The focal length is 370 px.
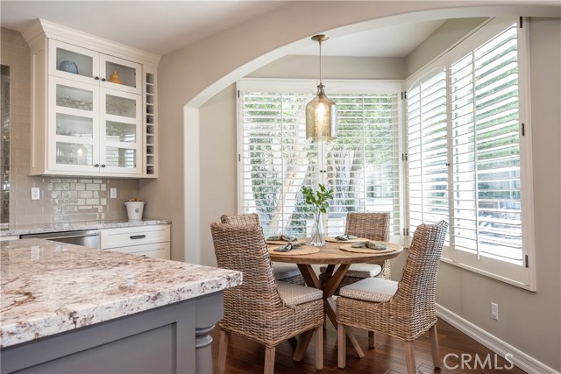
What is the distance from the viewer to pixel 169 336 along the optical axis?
34.9 inches

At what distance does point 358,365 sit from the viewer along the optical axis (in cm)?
244

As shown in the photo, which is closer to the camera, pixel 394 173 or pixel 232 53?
pixel 232 53

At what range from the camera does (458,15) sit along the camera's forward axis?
2.28m

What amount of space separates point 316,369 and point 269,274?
2.63 ft

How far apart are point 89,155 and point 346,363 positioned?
9.39 ft

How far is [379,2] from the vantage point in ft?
7.98

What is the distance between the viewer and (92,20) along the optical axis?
10.2 ft

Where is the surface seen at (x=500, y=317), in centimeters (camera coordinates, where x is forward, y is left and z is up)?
(261, -157, -93)

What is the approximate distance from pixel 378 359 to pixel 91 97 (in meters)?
3.32

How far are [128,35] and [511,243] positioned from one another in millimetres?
3578

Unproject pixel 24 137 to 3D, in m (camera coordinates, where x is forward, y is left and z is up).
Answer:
(3.33, 2.32, 0.45)

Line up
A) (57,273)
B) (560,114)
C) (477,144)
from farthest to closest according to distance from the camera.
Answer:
1. (477,144)
2. (560,114)
3. (57,273)

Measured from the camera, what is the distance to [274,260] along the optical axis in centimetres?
240

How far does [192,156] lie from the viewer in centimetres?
379

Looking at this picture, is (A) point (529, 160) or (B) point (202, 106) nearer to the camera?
(A) point (529, 160)

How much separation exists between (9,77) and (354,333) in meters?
3.76

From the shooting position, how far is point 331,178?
3996mm

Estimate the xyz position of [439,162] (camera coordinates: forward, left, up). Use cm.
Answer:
(338, -146, 23)

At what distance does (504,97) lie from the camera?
2516 millimetres

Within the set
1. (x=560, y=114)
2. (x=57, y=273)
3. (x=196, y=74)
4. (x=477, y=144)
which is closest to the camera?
(x=57, y=273)

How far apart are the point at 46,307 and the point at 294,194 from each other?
10.8 feet
